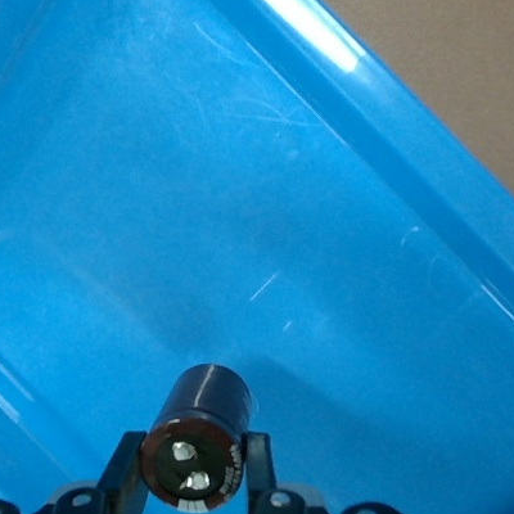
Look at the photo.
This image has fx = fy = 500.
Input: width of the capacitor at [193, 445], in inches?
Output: Something like 1.1 in.
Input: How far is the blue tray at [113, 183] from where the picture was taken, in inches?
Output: Roughly 8.3 in from the viewpoint.
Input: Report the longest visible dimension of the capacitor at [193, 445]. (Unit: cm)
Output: I'd guess 4.9 cm.
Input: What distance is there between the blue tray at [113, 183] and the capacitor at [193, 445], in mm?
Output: I'd say 120 mm.
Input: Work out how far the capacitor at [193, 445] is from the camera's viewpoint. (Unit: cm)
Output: Estimated at 14.0 cm.
